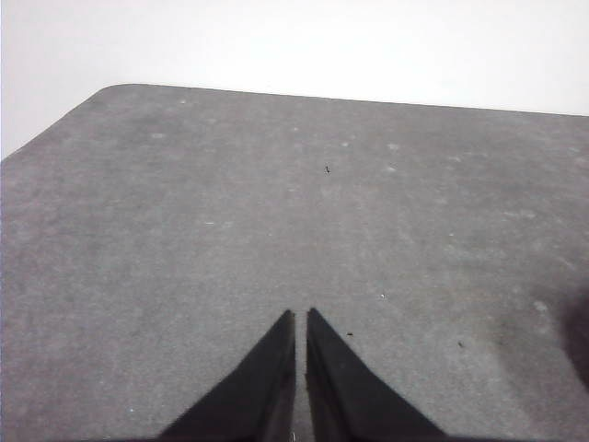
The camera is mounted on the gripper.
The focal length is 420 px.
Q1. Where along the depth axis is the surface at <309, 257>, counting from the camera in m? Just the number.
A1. 0.34

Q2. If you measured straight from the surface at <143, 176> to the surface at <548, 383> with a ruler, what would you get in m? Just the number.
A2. 0.39

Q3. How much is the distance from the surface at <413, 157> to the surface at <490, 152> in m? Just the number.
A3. 0.12

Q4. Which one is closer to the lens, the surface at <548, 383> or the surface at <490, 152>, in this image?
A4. surface at <548, 383>

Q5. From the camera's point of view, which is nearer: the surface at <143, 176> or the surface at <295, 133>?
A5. surface at <143, 176>

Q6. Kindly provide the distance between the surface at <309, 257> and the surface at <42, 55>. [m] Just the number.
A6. 0.59

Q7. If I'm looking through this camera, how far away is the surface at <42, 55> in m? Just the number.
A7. 0.65

